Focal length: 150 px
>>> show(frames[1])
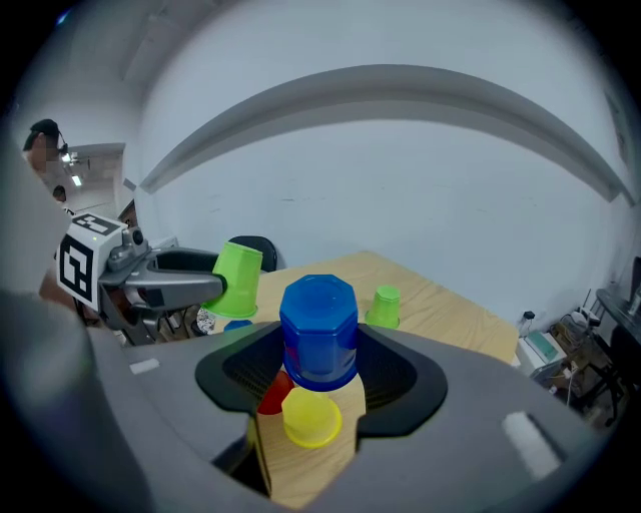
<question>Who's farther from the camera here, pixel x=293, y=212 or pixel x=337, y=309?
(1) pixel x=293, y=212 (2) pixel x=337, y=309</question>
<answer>1</answer>
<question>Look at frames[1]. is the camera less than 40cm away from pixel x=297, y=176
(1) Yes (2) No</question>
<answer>2</answer>
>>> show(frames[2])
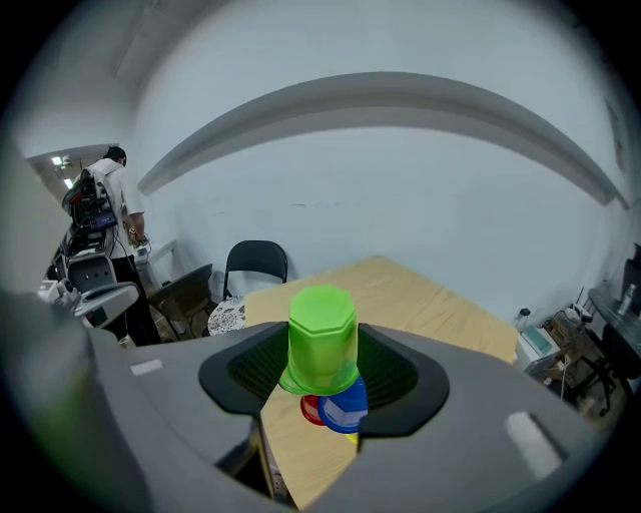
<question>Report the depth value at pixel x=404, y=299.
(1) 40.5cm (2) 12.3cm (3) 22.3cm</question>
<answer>1</answer>
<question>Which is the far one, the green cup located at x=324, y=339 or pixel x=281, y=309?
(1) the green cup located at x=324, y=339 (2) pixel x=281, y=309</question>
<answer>2</answer>
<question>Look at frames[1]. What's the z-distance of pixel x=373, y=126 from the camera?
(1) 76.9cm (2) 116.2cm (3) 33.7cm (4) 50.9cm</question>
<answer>4</answer>
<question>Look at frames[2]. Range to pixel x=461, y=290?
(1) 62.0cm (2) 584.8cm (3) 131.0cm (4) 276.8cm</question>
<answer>1</answer>
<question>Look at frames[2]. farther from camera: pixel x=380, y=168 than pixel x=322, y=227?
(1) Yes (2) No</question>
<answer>2</answer>
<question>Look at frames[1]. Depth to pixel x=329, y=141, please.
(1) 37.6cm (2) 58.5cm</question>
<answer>2</answer>
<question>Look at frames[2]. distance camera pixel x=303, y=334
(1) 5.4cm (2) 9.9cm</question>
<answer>2</answer>
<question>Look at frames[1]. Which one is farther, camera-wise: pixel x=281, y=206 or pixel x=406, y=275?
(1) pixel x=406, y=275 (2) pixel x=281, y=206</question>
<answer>2</answer>
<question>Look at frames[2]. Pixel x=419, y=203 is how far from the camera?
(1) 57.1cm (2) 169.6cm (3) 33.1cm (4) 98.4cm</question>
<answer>1</answer>
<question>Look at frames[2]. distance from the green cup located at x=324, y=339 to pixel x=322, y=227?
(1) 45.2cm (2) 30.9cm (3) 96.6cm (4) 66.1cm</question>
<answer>4</answer>
